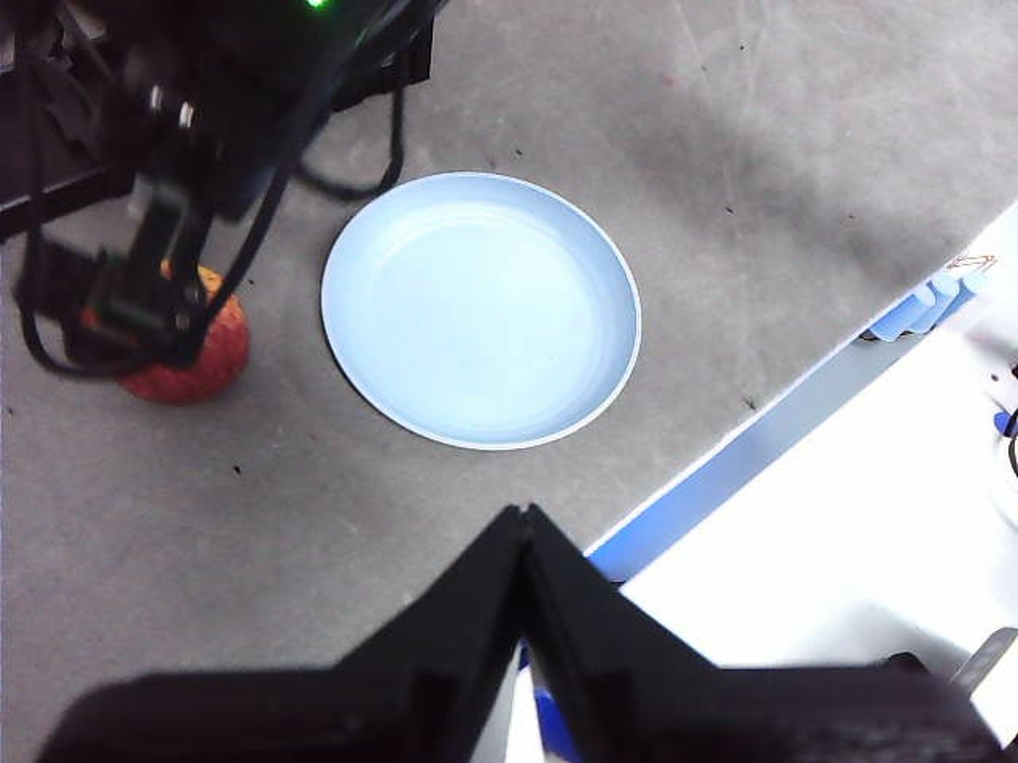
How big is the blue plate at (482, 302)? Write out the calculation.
Physical size ≈ 19.8 cm
Opposite edges: (328, 260), (634, 362)
Size in the image = √((634 - 328)² + (362 - 260)²) = 323 px
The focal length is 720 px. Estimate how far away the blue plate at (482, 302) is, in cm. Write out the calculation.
Distance = focal length · physical size / size in the image = 720 · 19.8 / 323 = 44.1 cm
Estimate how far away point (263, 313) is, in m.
0.44
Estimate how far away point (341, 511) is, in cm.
39.8
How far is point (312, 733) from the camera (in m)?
0.05
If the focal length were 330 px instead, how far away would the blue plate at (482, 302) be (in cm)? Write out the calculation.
Distance = focal length · physical size / size in the image = 330 · 19.8 / 323 = 20.2 cm
